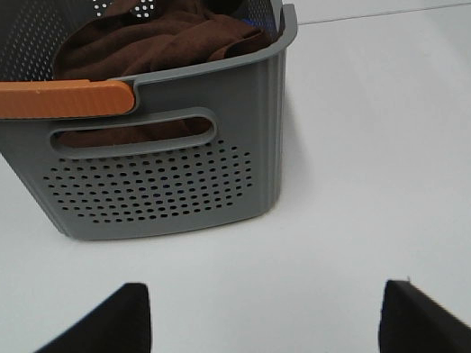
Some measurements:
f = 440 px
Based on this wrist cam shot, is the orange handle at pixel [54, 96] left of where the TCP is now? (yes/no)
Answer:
Yes
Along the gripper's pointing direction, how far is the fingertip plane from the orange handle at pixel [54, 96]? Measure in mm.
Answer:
194
